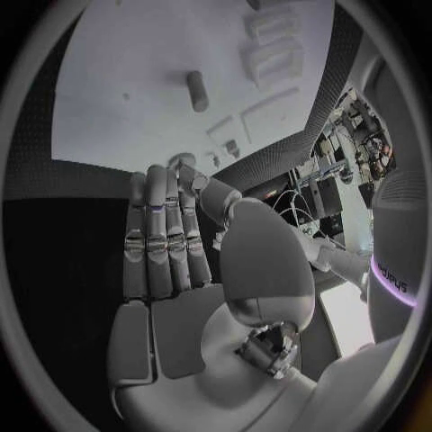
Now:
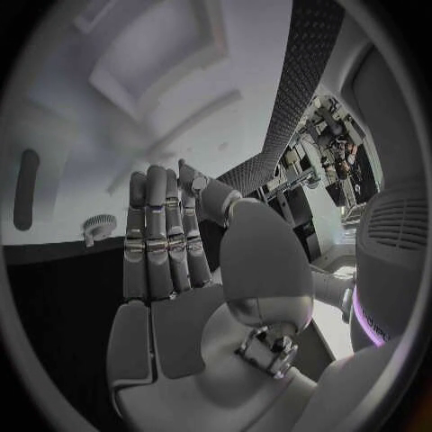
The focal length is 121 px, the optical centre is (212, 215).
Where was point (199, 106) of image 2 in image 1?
[278, 93]
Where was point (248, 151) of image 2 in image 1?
[295, 128]
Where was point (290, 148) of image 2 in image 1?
[324, 137]
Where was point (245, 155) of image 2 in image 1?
[292, 130]
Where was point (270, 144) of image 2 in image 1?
[309, 126]
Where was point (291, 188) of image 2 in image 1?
[323, 177]
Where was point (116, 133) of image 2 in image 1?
[236, 94]
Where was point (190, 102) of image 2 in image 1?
[275, 90]
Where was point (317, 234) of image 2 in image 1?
[344, 233]
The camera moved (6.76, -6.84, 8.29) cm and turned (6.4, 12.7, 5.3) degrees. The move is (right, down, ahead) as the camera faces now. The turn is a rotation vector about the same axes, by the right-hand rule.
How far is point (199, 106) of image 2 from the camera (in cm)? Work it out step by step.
In image 1: (278, 93)
Lens distortion: too large to triangulate
Depth by eye: about 9.1 cm
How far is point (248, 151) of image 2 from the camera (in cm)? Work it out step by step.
In image 1: (295, 128)
Lens distortion: too large to triangulate
Depth by eye: about 21.7 cm
